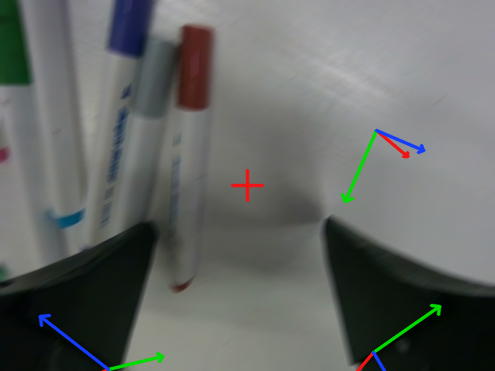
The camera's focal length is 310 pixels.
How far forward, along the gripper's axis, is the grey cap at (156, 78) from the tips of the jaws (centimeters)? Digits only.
3.0
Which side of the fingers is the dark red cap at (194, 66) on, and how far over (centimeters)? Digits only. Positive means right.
-1.6
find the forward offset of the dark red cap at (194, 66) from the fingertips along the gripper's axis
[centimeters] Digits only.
3.1
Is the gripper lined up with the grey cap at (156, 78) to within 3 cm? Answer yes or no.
no
